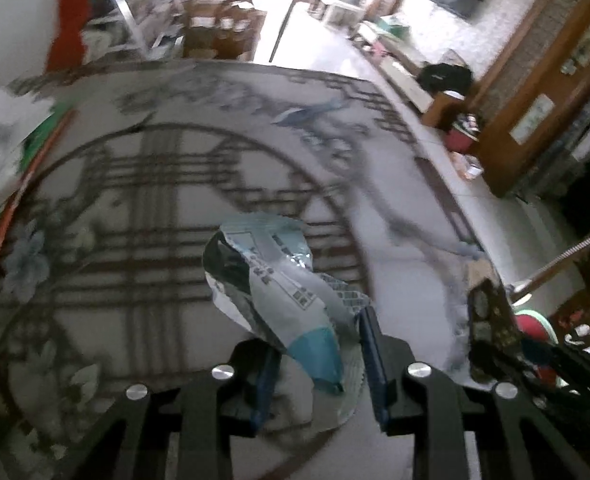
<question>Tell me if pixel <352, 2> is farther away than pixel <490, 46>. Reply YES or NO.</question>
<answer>YES.</answer>
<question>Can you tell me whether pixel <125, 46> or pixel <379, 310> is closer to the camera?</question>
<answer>Pixel <379, 310>.</answer>
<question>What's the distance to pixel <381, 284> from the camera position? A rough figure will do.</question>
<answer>0.31 metres.</answer>
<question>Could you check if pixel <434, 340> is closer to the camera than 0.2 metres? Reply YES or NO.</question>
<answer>NO.</answer>
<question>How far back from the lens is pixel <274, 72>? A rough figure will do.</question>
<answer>0.52 metres.</answer>
